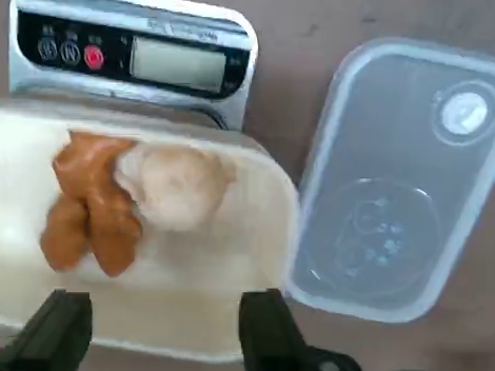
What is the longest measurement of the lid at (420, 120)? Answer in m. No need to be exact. roughly 0.19 m
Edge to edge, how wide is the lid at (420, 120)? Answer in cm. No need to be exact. roughly 12 cm
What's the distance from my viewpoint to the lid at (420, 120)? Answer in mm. roughly 252 mm
